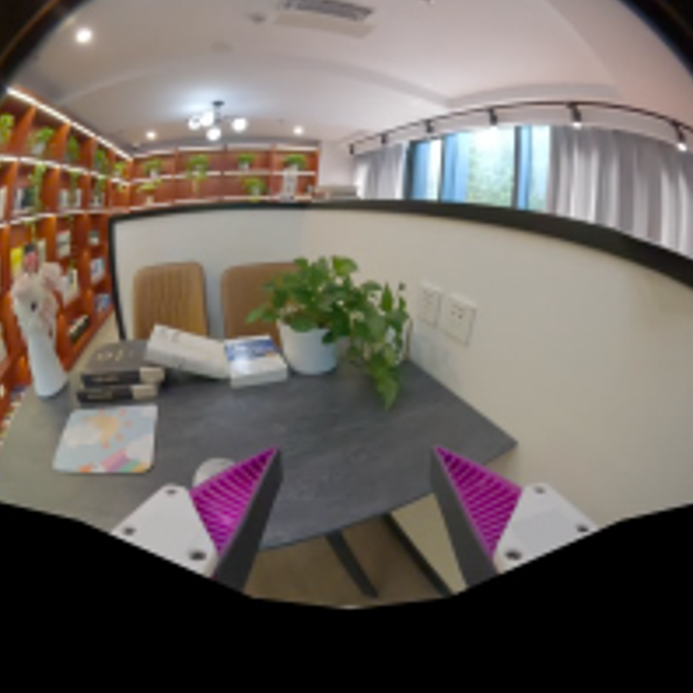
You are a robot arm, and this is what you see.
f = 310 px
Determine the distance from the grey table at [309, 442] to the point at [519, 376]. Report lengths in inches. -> 16.4
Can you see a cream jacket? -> no
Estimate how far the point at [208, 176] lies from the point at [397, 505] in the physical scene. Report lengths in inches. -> 191.0
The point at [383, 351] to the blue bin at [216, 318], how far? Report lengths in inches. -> no blue bin in view
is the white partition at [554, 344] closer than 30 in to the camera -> yes
